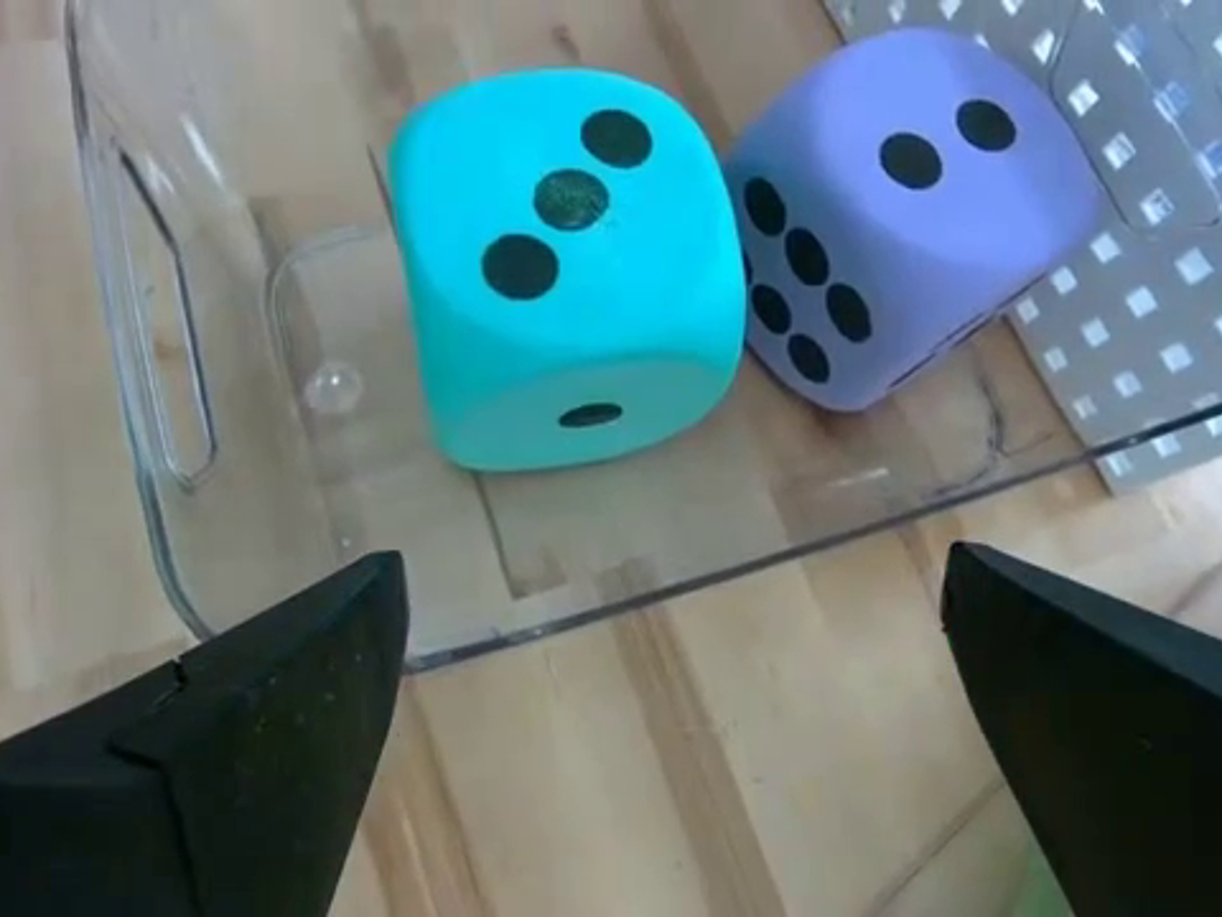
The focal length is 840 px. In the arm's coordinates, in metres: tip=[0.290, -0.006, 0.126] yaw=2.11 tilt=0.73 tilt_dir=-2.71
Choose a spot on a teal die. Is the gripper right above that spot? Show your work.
Teal die: at (566, 238)
Spot straight below the gripper: (611, 693)
Offset right in the picture ≈ -0.018 m
Offset up in the picture ≈ 0.092 m
Picture right, in the arm's axes = (cos(yaw), sin(yaw)) = (cos(2.11), sin(2.11)) = (-0.513, 0.858)
Picture up, in the arm's axes = (-sin(yaw), cos(yaw)) = (-0.858, -0.513)
Move = offset right × picture right + offset up × picture up = -0.018 × (-0.513, 0.858) + 0.092 × (-0.858, -0.513) = (-0.070, -0.063) m
Goal = tip + move = (0.290, -0.006) + (-0.070, -0.063) = (0.220, -0.069) m
Distance to move = √((-0.070)² + (-0.063)²) = 0.094 m
Lined up (within 0.02 m)? 0.094 ≥ 0.02, so no
